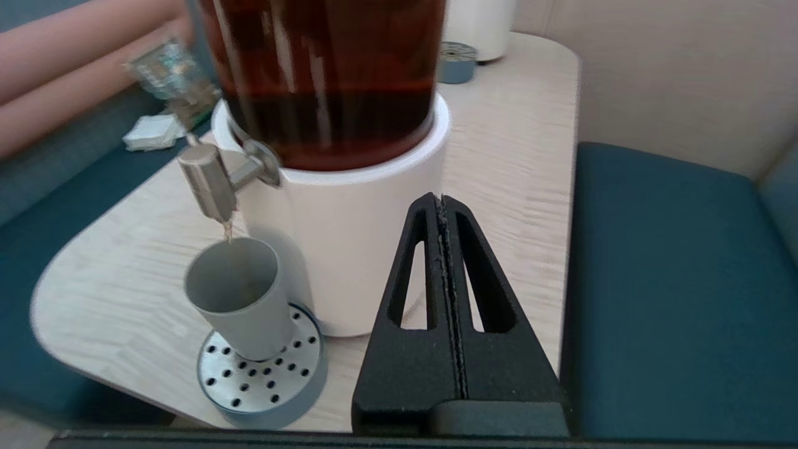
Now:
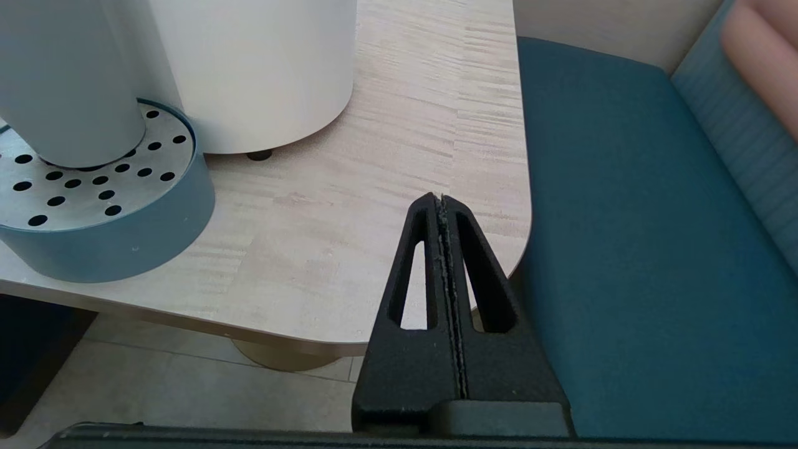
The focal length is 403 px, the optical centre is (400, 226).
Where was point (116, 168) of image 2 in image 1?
[275, 362]
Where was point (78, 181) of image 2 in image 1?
[255, 370]
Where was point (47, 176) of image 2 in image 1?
[239, 365]
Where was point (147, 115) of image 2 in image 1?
[293, 316]
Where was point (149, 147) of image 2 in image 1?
[294, 345]
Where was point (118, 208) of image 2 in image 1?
[277, 397]
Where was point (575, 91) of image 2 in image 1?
[646, 206]
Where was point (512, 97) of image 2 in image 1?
[557, 278]
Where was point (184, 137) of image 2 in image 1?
[315, 338]
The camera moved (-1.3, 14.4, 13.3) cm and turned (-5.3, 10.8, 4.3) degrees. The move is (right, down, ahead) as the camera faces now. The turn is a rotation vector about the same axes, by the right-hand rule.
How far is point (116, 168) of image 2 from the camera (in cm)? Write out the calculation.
Match in image 1: (275, 362)
Lens distortion: small
Without the rotation = (275, 362) rotated by (5.3, -10.8, -4.3) degrees = (201, 343)
Parallax in y = 343 - 168 = 175 px
Pixels from centre = 343 - 226 = 117 px
Depth = (focal length * move down - pixels from centre * move ahead) / parallax = (403 * 14.4 - 117 * 13.3) / 175 = (5803.2 - 1556.1) / 175 = 4247.1 / 175 = 24.3 cm
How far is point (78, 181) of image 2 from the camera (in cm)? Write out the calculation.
Match in image 1: (255, 370)
Lens distortion: small
Without the rotation = (255, 370) rotated by (5.3, -10.8, -4.3) degrees = (179, 354)
Parallax in y = 354 - 181 = 173 px
Pixels from centre = 354 - 226 = 128 px
Depth = (focal length * move down - pixels from centre * move ahead) / parallax = (403 * 14.4 - 128 * 13.3) / 173 = (5803.2 - 1702.4) / 173 = 4100.8 / 173 = 23.7 cm
